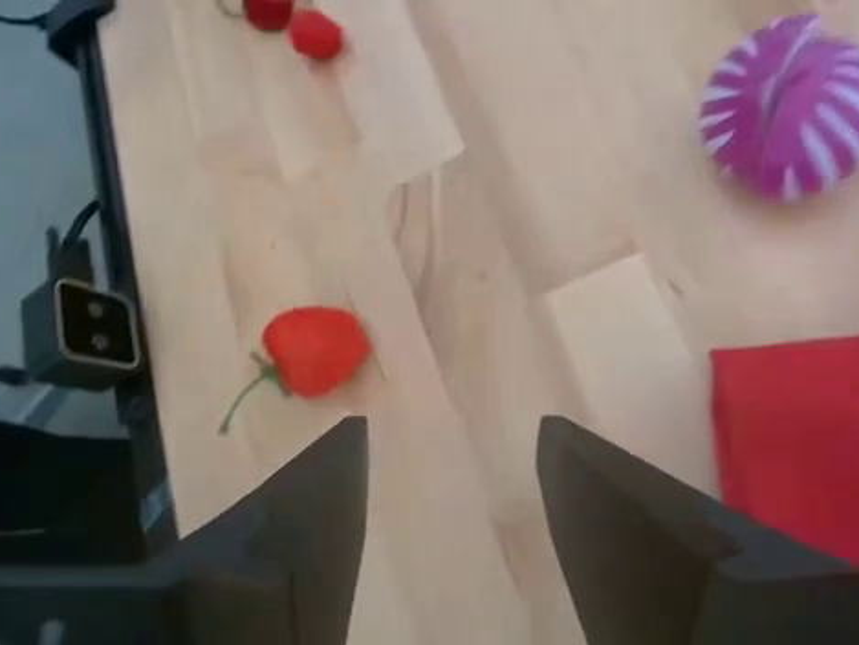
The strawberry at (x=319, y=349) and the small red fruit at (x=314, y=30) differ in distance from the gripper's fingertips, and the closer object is the strawberry.
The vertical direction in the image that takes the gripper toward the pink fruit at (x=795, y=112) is up.
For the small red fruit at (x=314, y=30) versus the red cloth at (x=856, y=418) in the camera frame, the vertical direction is up.
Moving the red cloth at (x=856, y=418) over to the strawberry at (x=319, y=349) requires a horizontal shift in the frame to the left.
